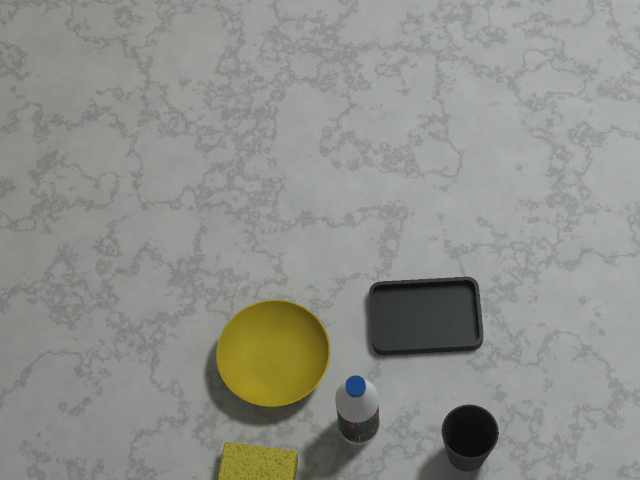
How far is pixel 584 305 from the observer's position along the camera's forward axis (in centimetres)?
213.4

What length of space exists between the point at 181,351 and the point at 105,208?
0.308 metres

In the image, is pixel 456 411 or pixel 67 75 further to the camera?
pixel 67 75

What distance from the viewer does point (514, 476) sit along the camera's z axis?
6.608 ft

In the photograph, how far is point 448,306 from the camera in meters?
2.143

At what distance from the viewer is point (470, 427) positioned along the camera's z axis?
79.34 inches

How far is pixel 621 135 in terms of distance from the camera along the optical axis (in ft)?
7.453

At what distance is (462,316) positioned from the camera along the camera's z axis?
7.001ft

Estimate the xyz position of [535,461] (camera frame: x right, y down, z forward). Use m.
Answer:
(0.337, 0.346, 2.023)

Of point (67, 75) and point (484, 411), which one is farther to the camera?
point (67, 75)

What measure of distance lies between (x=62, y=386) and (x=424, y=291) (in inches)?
24.29

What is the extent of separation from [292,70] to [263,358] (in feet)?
1.853

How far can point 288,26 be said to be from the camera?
2.414 meters

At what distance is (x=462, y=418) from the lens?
1988 millimetres

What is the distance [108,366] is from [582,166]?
0.880 meters

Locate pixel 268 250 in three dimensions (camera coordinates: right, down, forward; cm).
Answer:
(-8.8, 1.8, 221.0)

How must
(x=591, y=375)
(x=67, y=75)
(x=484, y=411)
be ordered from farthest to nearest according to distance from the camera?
(x=67, y=75), (x=591, y=375), (x=484, y=411)

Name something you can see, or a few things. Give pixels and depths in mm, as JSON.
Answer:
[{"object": "bottle", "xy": [357, 410], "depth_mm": 1921}, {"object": "cup", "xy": [469, 436], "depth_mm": 2042}]
